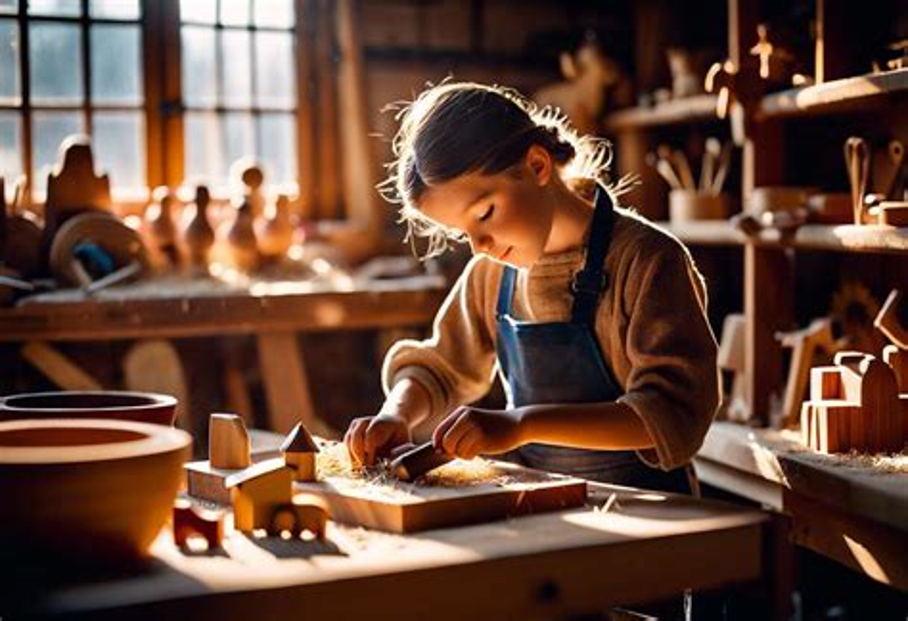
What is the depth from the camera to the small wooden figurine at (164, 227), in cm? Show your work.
Opposite edges: (161, 186), (167, 266)
Physical span parallel to the image plane: about 25.4 cm
Apparent span = sqrt((167 - 161)^2 + (266 - 186)^2) = 80 px
Focal length: about 1350 px
Depth = focal length * physical span / apparent span = 1350 * 25.4 / 80 = 428.6 cm
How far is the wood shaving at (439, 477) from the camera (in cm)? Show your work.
Opposite edges: (315, 457), (504, 473)
Physical span parallel to the image plane: about 28.2 cm
Apparent span = sqrt((504 - 315)^2 + (473 - 457)^2) = 190 px
Depth = focal length * physical span / apparent span = 1350 * 28.2 / 190 = 200.4 cm
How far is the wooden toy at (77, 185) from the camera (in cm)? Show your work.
Opposite edges: (83, 137), (47, 248)
Physical span parallel to the image plane: about 35.2 cm
Apparent span = sqrt((83 - 47)^2 + (248 - 137)^2) = 117 px
Depth = focal length * physical span / apparent span = 1350 * 35.2 / 117 = 406.2 cm
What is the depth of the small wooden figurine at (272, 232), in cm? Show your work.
Opposite edges: (277, 194), (281, 260)
Physical span parallel to the image plane: about 21.3 cm
Apparent span = sqrt((281 - 277)^2 + (260 - 194)^2) = 66 px
Depth = focal length * physical span / apparent span = 1350 * 21.3 / 66 = 435.7 cm
